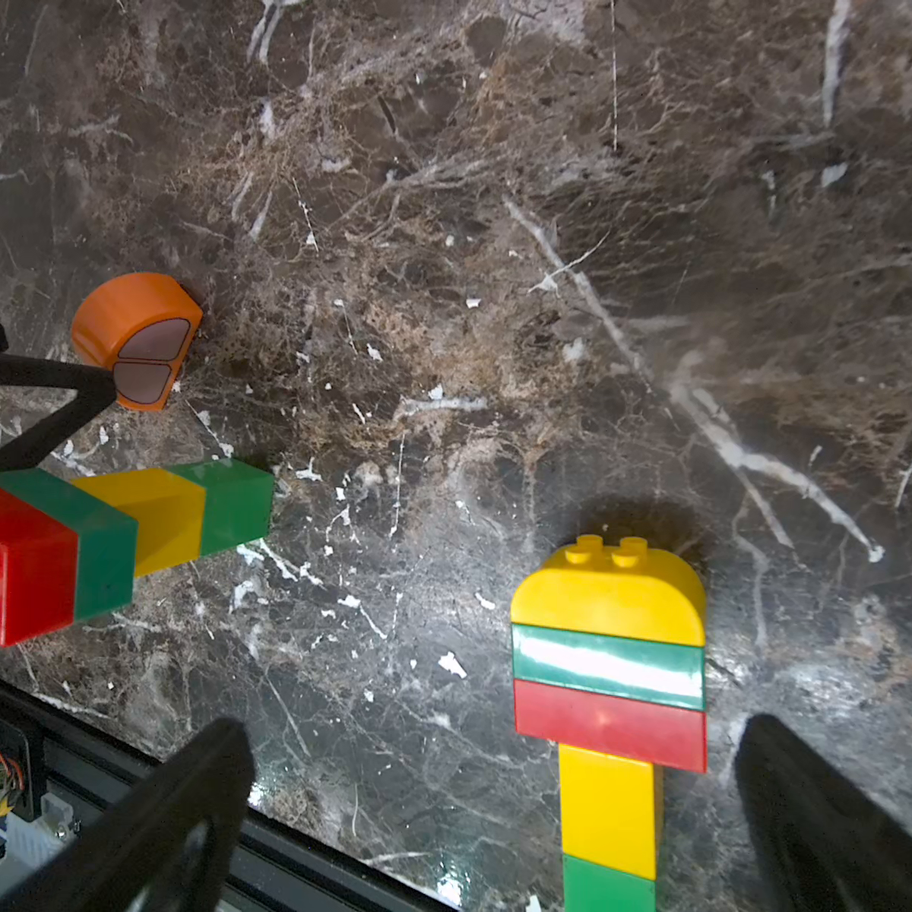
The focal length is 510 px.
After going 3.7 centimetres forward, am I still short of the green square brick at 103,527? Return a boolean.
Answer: true
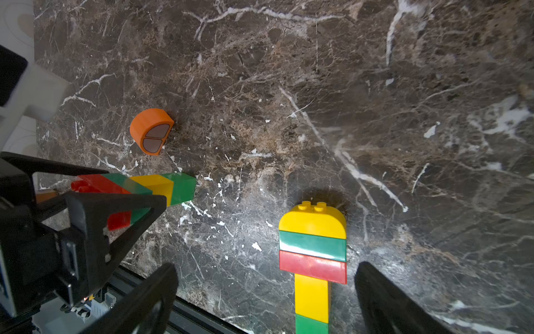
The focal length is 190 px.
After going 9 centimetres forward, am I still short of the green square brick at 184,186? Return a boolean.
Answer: true
